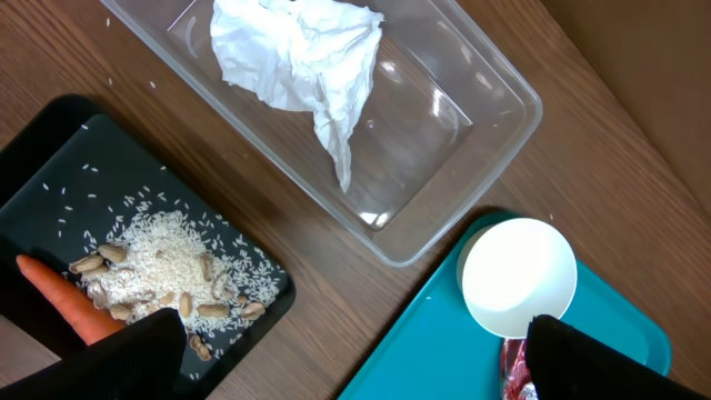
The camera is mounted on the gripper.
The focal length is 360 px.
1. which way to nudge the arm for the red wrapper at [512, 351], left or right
right
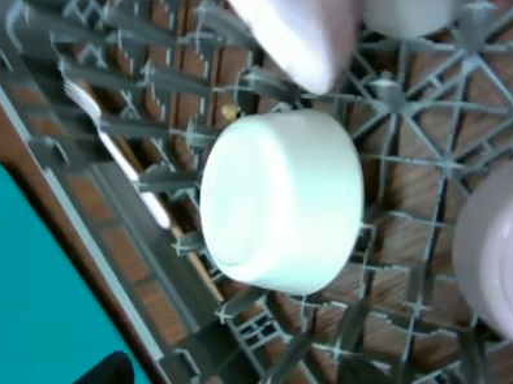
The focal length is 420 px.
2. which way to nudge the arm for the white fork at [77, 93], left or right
left
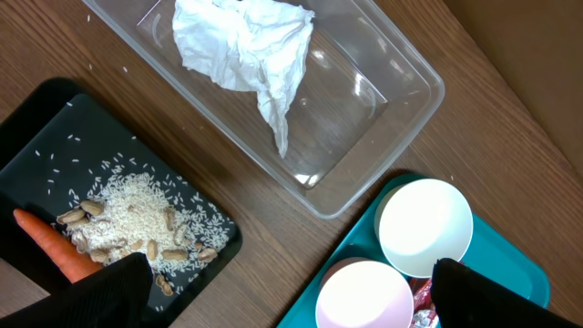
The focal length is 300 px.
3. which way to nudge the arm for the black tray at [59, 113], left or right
left
